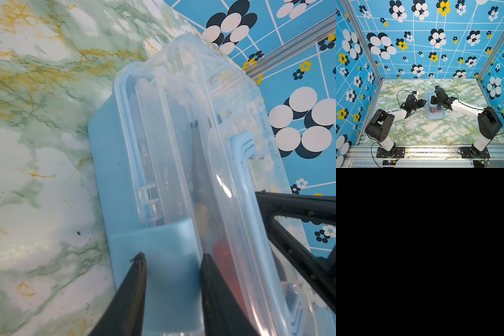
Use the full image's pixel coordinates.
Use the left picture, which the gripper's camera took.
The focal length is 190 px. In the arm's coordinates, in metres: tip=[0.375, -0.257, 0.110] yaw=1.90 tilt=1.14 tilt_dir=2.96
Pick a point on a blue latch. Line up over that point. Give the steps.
Blue latch: at (168, 241)
Spot straight below the gripper: (171, 264)
Offset right in the image ≈ -0.002 m
Offset up in the image ≈ 0.010 m
Image right, in the arm's axes = (cos(yaw), sin(yaw)) = (cos(1.90), sin(1.90)) = (-0.323, 0.946)
Image up, in the arm's axes = (-sin(yaw), cos(yaw)) = (-0.946, -0.323)
Move = offset right · image right + offset up · image up = -0.002 · (-0.323, 0.946) + 0.010 · (-0.946, -0.323) = (-0.009, -0.005) m
Target = tip + move = (0.375, -0.257) + (-0.009, -0.005) = (0.366, -0.262) m
Distance to move = √((-0.009)² + (-0.005)²) = 0.010 m
Lined up already (within 0.02 m)? 0.010 < 0.02, so yes
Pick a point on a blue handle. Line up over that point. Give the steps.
Blue handle: at (245, 162)
Spot straight below the gripper: (171, 264)
Offset right in the image ≈ 0.035 m
Offset up in the image ≈ 0.053 m
Image right, in the arm's axes = (cos(yaw), sin(yaw)) = (cos(1.90), sin(1.90)) = (-0.323, 0.946)
Image up, in the arm's axes = (-sin(yaw), cos(yaw)) = (-0.946, -0.323)
Move = offset right · image right + offset up · image up = 0.035 · (-0.323, 0.946) + 0.053 · (-0.946, -0.323) = (-0.061, 0.016) m
Target = tip + move = (0.375, -0.257) + (-0.061, 0.016) = (0.314, -0.241) m
Distance to move = √((-0.061)² + 0.016²) = 0.063 m
Lined up already (within 0.02 m)? 0.063 ≥ 0.02, so no
